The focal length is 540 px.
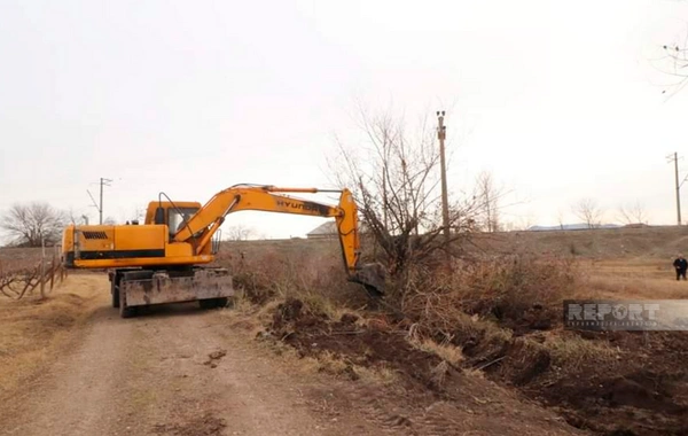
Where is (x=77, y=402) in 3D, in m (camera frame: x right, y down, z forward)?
(-3.03, 2.09, 6.15)

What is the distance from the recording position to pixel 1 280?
2323cm

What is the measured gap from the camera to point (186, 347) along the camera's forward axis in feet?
30.3

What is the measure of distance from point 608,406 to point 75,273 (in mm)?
43115

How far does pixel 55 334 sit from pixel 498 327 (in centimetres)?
907

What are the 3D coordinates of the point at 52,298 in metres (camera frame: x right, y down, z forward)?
(-9.67, 2.68, 17.92)

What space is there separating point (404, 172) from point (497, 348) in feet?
23.6

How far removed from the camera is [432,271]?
14.3m

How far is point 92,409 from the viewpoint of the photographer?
5.86 metres

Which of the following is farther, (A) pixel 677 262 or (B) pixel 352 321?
(A) pixel 677 262

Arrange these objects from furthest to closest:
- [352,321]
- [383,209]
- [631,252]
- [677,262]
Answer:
[631,252] > [677,262] > [383,209] > [352,321]

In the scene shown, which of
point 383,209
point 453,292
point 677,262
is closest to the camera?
point 453,292

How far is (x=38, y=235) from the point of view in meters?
79.7

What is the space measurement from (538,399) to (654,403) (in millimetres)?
1210

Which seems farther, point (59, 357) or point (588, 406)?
point (59, 357)

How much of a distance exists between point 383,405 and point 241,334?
522cm

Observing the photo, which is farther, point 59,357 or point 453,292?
point 453,292

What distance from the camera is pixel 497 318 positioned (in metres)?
12.2

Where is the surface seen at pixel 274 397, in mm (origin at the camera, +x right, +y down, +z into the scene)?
(-786, 2033, 6129)

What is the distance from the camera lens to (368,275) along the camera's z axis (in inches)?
510

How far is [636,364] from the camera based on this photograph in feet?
24.1

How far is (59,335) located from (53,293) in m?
11.3

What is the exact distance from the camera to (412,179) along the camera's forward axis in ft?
49.4
